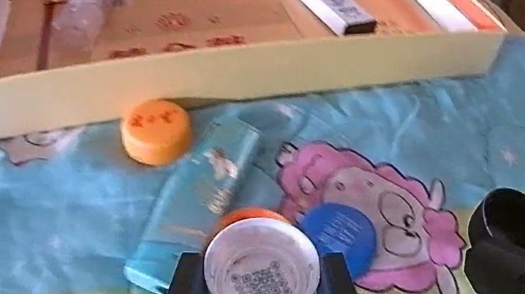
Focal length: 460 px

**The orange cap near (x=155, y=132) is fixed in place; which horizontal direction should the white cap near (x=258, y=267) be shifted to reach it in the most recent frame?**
Left.

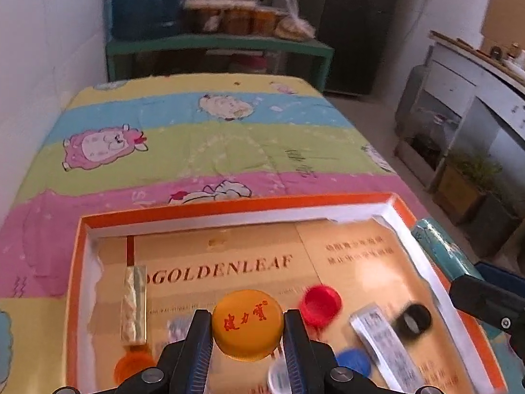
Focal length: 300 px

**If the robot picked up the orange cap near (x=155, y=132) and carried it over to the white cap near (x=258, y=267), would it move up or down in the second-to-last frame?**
Down.

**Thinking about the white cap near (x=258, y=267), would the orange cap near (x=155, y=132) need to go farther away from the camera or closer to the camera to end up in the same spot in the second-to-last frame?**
Closer.

